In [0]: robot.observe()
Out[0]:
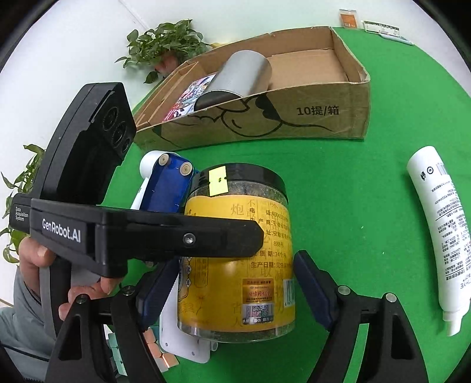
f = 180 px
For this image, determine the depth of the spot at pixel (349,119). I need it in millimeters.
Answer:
169mm
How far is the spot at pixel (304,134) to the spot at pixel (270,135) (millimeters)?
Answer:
49mm
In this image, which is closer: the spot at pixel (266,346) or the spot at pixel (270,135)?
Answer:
The spot at pixel (266,346)
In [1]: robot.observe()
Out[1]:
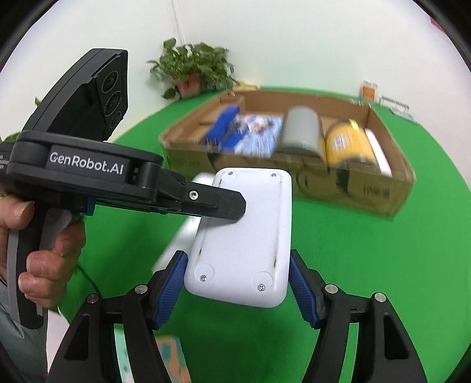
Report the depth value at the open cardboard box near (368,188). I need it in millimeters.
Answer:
212mm
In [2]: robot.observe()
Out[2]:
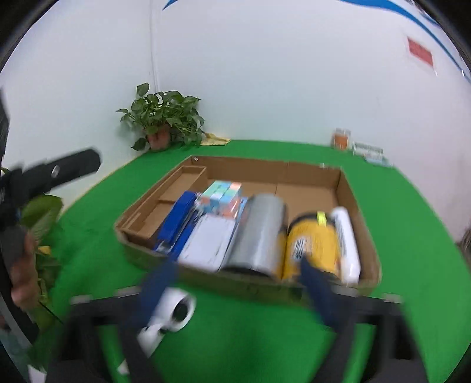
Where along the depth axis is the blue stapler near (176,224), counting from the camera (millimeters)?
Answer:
297mm
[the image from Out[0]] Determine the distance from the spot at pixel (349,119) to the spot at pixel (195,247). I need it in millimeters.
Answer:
218mm
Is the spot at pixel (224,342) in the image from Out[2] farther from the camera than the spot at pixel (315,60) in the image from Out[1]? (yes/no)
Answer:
No
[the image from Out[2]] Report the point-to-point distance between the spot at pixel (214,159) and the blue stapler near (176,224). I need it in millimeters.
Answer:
299mm
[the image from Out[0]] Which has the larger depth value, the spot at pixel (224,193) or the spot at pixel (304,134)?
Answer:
The spot at pixel (304,134)
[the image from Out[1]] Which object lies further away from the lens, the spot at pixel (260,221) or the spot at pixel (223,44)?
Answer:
The spot at pixel (223,44)
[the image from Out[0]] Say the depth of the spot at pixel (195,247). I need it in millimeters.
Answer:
78mm
